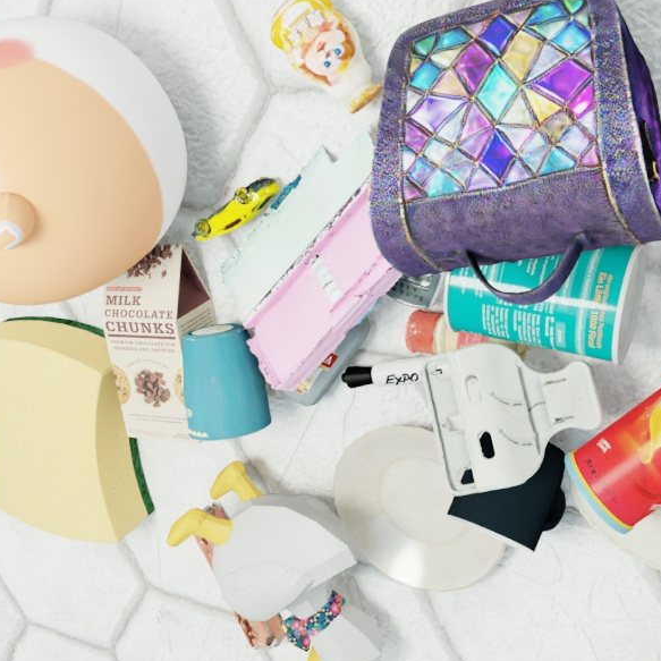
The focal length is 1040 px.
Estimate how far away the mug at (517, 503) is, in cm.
96.0
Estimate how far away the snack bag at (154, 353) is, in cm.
110.1
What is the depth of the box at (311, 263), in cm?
96.7
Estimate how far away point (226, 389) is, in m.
1.02
